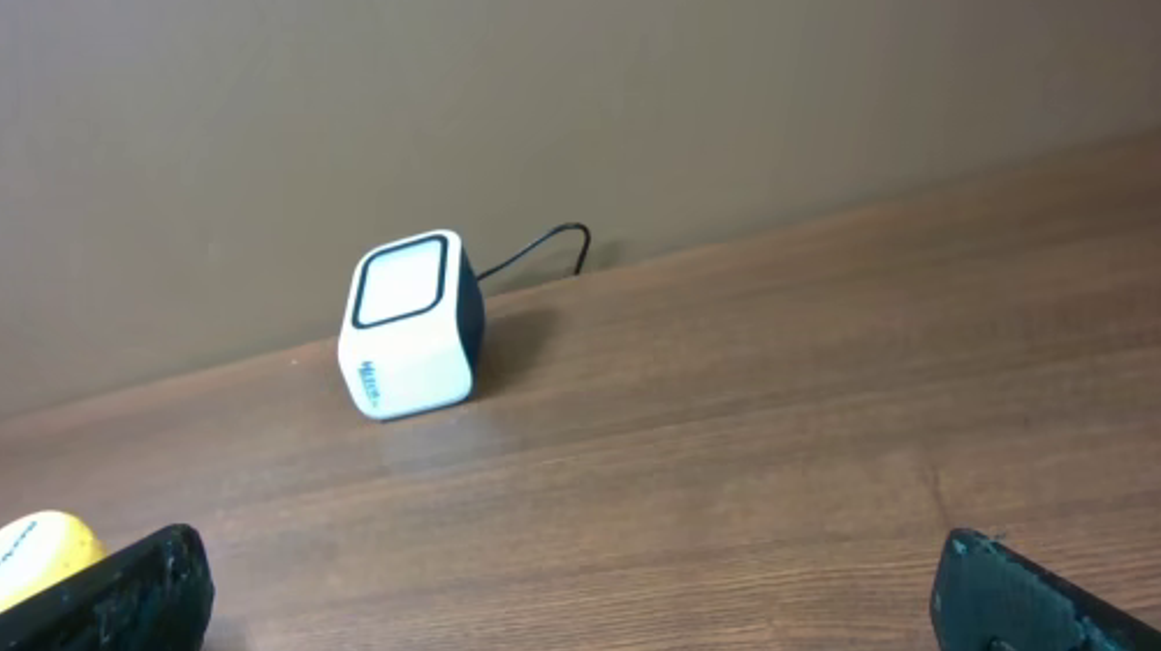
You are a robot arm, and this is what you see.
Work out how far the round yellow container @ (47, 545) is from the camera's viewpoint. (Unit: millimeters) Just the number.
339
Work out how far the white barcode scanner @ (418, 313) is from the camera's viewpoint. (Unit: millimeters) Just the number.
512
How far off is the white barcode scanner @ (418, 313) from the round yellow container @ (47, 545)? (Unit: millimeters) Just the number.
241
